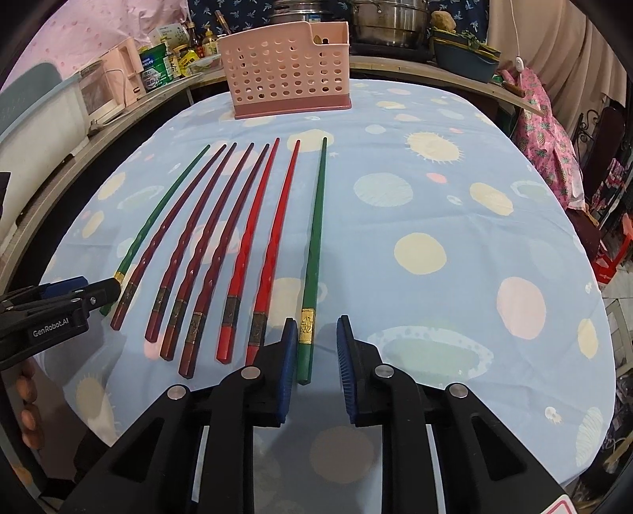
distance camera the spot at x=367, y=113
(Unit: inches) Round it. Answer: 11 inches
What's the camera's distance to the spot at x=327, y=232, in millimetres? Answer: 167 millimetres
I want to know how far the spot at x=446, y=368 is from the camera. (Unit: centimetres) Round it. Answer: 11 centimetres
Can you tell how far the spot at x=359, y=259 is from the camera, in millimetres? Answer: 153 millimetres
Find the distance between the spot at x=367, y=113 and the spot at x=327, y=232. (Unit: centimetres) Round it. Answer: 23 centimetres
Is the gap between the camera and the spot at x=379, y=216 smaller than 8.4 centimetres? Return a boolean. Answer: False
